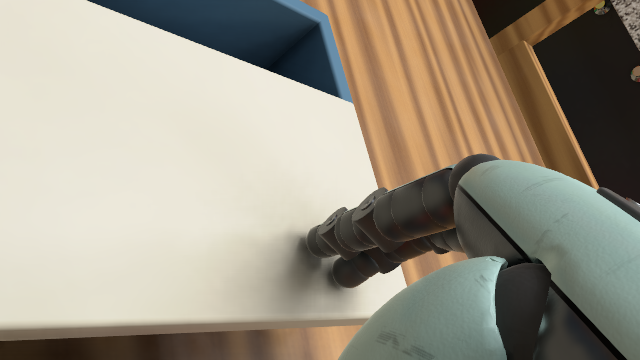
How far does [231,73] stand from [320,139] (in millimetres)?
45

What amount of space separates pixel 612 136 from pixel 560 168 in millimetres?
729

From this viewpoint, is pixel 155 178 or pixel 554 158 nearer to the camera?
pixel 155 178

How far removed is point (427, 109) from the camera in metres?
0.503

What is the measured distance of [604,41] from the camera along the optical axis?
1.445 m

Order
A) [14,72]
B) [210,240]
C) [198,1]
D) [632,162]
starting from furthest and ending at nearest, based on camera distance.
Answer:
[632,162], [198,1], [210,240], [14,72]

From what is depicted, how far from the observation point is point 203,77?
7.54 inches

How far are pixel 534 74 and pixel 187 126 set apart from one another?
773 mm

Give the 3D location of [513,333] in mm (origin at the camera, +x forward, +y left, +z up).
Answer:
(73, -25, -20)

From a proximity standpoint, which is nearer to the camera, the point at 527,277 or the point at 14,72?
the point at 527,277

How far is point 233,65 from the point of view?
0.206 meters

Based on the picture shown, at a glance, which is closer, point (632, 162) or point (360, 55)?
point (360, 55)

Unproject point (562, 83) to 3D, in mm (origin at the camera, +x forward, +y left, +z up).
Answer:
(1506, -663, 264)

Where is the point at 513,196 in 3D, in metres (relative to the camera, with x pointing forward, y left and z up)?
(0.093, -0.033, -0.003)

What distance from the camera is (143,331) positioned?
141 mm

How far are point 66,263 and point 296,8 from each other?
0.197m

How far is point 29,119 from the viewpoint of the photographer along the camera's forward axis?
13.8 cm

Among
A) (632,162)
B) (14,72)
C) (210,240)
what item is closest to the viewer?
(14,72)

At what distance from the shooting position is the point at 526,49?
2.804ft

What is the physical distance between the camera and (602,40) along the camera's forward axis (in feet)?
4.754

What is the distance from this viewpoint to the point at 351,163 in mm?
233

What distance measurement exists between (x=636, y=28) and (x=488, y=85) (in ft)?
2.864

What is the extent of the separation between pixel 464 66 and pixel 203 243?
53.4 cm
